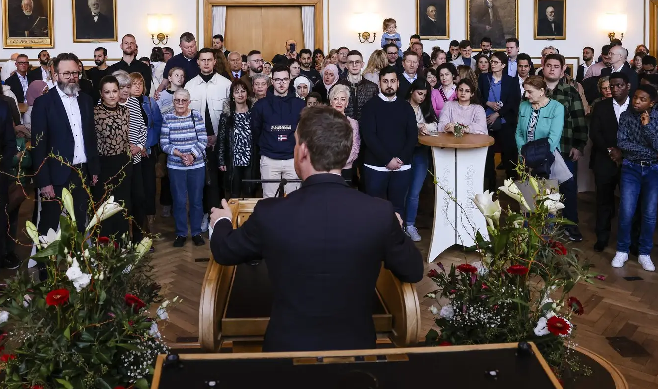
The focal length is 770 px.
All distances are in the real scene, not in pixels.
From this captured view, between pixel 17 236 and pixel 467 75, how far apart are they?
452 cm

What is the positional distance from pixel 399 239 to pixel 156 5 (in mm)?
11114

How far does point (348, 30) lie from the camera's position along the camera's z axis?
1305 cm

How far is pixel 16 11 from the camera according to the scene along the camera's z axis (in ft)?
41.4

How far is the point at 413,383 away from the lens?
1667 millimetres

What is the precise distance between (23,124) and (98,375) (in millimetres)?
6588

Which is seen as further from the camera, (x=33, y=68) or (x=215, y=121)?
(x=33, y=68)

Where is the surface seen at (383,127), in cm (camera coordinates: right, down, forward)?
(47, -58, 665)

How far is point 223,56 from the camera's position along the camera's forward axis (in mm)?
8549

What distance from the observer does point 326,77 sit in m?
8.42

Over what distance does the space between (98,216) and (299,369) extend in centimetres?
137

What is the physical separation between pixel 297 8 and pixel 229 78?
17.5ft

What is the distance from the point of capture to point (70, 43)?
12.8 m

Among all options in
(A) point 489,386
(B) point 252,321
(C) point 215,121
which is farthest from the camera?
(C) point 215,121

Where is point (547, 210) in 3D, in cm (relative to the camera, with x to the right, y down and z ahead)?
(83, 6, 293)

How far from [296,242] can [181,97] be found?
15.2 ft

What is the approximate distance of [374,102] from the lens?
6.69 m

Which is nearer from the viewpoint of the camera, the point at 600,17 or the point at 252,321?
the point at 252,321

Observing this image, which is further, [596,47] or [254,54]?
[596,47]

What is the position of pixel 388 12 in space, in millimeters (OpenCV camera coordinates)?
(1018, -3112, 13033)

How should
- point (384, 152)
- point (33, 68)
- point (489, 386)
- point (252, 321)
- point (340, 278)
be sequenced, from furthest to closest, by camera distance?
1. point (33, 68)
2. point (384, 152)
3. point (252, 321)
4. point (340, 278)
5. point (489, 386)

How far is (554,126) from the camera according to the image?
666 cm

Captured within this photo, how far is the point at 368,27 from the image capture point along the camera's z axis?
13.0 meters
